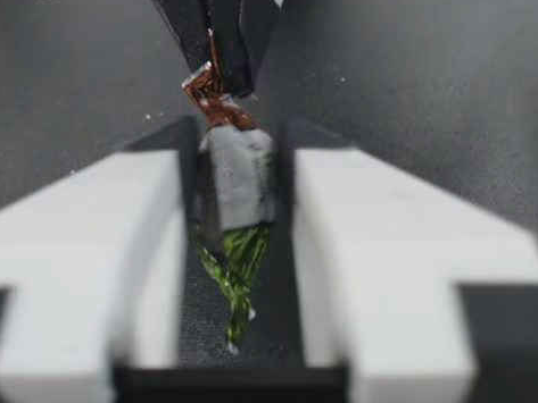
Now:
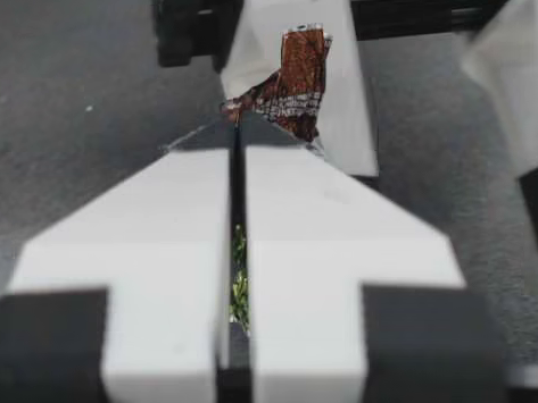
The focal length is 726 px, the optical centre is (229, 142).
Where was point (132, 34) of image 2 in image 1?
[112, 98]
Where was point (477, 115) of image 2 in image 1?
[446, 153]
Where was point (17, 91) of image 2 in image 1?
[3, 159]
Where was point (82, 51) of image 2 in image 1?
[65, 117]
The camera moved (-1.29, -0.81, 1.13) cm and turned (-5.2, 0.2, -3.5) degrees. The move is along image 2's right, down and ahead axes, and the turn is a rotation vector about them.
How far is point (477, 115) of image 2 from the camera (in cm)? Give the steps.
In image 1: (446, 153)
Lens distortion: small
Without the rotation = (446, 153) rotated by (5.2, -0.2, 3.5) degrees = (445, 100)
Shift in x = 445 - 477 = -32 px
Pixels from centre = 445 - 229 = 216 px
Depth = (focal length · move right - pixels from centre · move ahead) / shift = (726 · (-1.29) - 216 · 1.13) / (-32) = (-936.54 - 244.08) / (-32) = -1180.62 / (-32) = 36.9 cm
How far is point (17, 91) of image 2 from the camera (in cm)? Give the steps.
In image 1: (3, 159)
Lens distortion: small
Without the rotation = (3, 159) rotated by (5.2, -0.2, 3.5) degrees = (1, 79)
Shift in x = 1 - 17 = -16 px
Pixels from centre = 1 - 229 = -228 px
Depth = (focal length · move right - pixels from centre · move ahead) / shift = (726 · (-1.29) - (-228) · 1.13) / (-16) = (-936.54 - (-257.64)) / (-16) = -678.9 / (-16) = 42.4 cm
